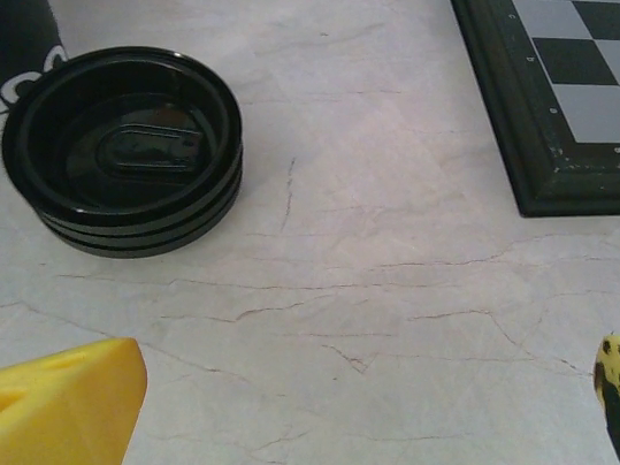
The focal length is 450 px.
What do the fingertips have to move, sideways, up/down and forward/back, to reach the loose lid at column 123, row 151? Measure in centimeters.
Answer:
Left 10.7 centimeters; up 0.0 centimeters; forward 11.7 centimeters
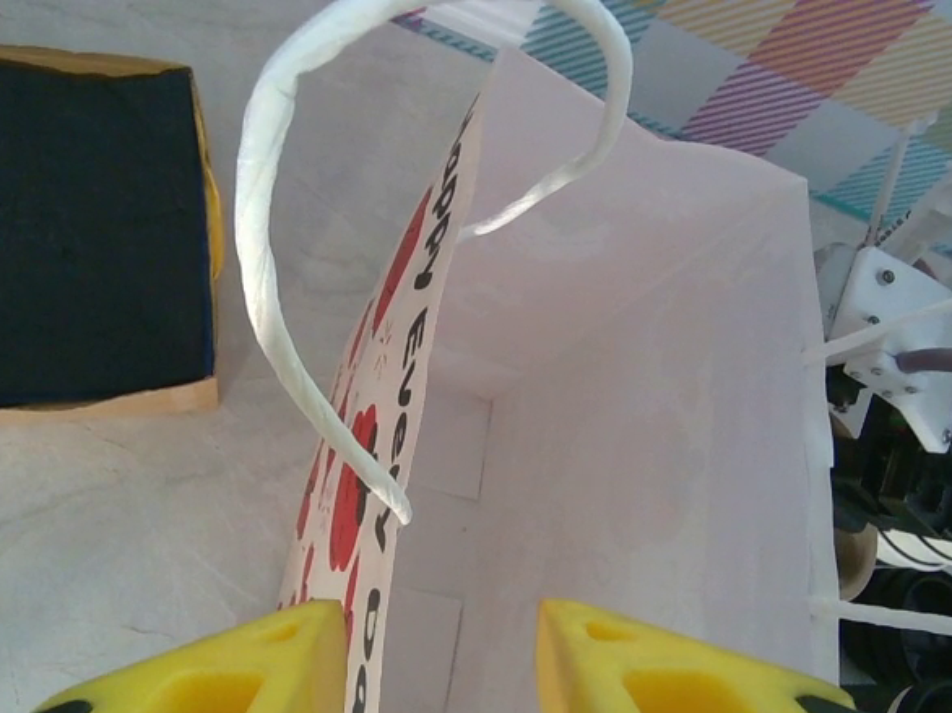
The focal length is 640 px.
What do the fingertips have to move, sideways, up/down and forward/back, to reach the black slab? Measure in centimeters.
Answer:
Left 21.0 centimeters; up 0.0 centimeters; forward 28.7 centimeters
